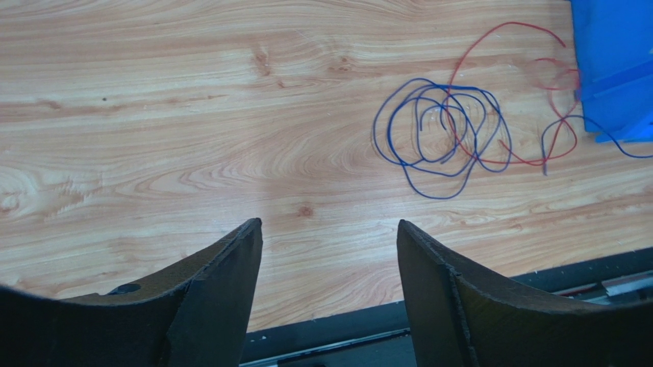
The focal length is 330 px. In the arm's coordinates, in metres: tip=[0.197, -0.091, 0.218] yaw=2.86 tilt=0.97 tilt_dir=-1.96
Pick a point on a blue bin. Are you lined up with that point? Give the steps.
Blue bin: pixel (613, 23)
Spot straight below the gripper: (298, 221)
Error right in the picture ≈ 0.354 m
Error up in the picture ≈ 0.230 m
Picture right, in the arm's axes = (cos(yaw), sin(yaw)) = (cos(2.86), sin(2.86)) = (-0.961, 0.278)
Picture up, in the arm's axes = (-sin(yaw), cos(yaw)) = (-0.278, -0.961)
Move = error right × picture right + error up × picture up = 0.354 × (-0.961, 0.278) + 0.230 × (-0.278, -0.961) = (-0.404, -0.123) m
Goal = tip + move = (0.197, -0.091) + (-0.404, -0.123) = (-0.207, -0.214) m
Length of the move = √((-0.404)² + (-0.123)²) = 0.422 m
Lined up (within 0.02 m)? 0.422 ≥ 0.02, so no
